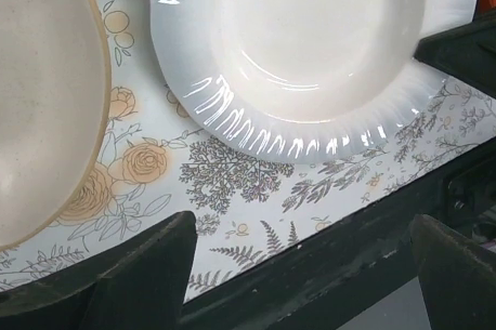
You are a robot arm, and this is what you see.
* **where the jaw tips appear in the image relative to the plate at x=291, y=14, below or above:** below
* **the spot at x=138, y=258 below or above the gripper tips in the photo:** below
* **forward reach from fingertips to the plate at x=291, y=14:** 16cm
